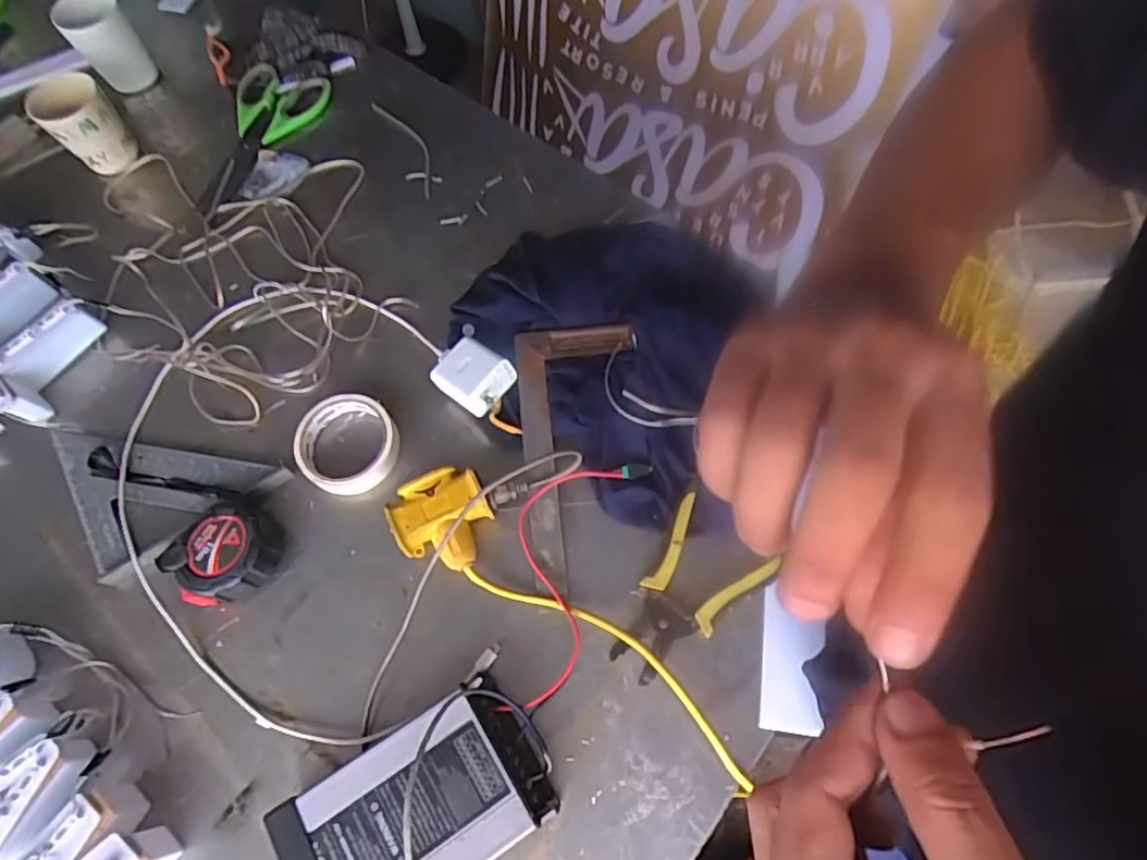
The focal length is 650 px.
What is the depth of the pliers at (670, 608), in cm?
53.7
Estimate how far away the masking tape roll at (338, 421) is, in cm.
60.9
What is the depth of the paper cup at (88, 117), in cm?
73.7
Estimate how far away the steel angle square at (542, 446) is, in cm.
57.9
